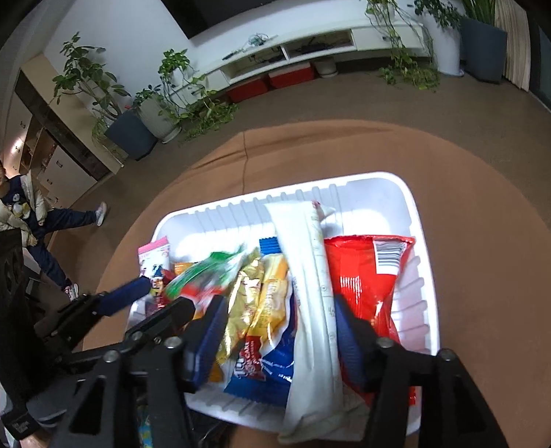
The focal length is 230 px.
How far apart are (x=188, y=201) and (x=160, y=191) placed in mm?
1360

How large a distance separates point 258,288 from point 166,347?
0.099m

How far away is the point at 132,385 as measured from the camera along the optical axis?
0.181 feet

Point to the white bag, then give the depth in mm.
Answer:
[310,299], 112 mm

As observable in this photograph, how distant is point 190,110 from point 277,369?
2.056 meters

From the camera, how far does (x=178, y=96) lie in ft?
5.172

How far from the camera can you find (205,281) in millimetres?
172

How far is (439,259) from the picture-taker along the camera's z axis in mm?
153

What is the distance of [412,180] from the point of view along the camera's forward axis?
0.205 meters

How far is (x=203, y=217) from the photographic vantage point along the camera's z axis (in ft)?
0.831

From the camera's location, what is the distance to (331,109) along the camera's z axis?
1221 mm

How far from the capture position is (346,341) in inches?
3.27

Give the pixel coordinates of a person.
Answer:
(17, 207)

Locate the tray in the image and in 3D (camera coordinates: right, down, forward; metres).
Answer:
(387, 185), at (0.099, -0.035, 0.179)

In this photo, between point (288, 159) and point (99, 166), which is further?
point (99, 166)

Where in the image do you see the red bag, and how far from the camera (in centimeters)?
(365, 281), 12.8 centimeters

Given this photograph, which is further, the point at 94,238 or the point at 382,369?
the point at 94,238

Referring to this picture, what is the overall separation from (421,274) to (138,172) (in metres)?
2.390

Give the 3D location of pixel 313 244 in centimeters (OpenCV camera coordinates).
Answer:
(2.2, 1.2, 13.0)

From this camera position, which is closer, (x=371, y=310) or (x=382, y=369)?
(x=382, y=369)

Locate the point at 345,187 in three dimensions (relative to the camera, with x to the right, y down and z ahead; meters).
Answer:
(0.063, -0.034, 0.196)
